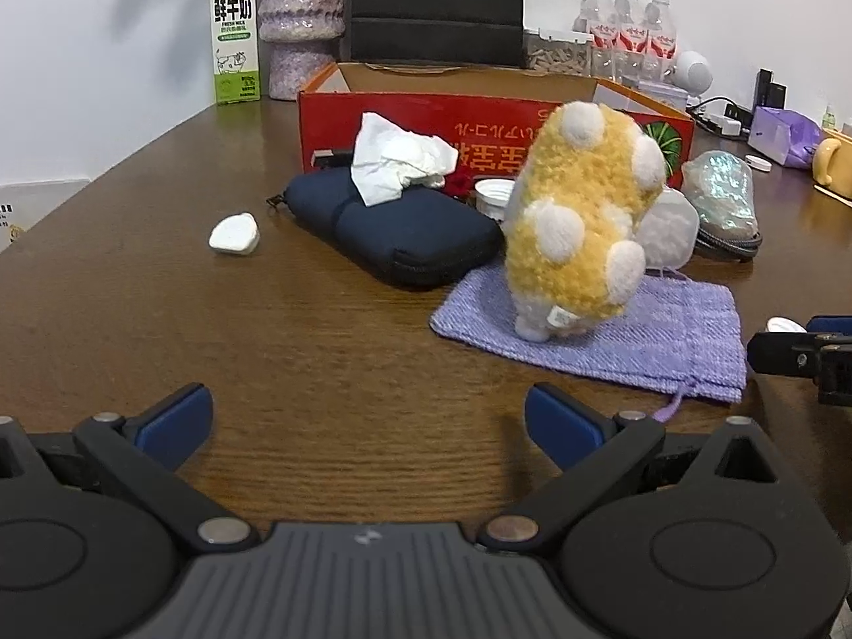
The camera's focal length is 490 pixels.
In a depth map coloured red for near and blue for far, would the lilac woven drawstring pouch located at (675, 343) be bluer than the white tissue located at (390, 159)?
Answer: no
If the arm on the image's left takes whichever of the two is further left, which does it take, the white tissue located at (390, 159) or the lilac woven drawstring pouch located at (675, 343)?
Answer: the white tissue
Is it accurate to tell a viewer of this photo that the white tissue located at (390, 159) sits on the right side of the lilac woven drawstring pouch located at (675, 343)?
Answer: no
